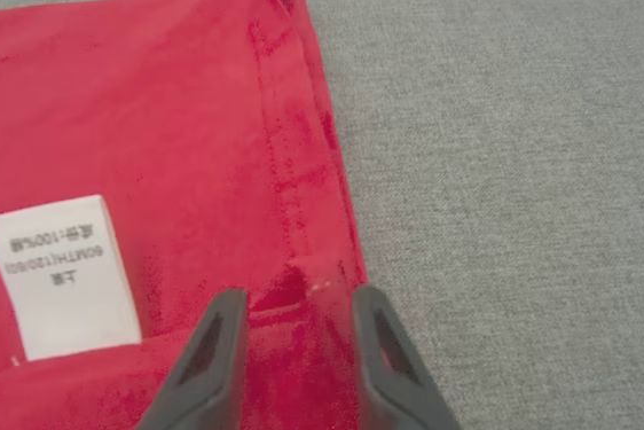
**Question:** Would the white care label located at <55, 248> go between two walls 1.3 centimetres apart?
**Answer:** No.

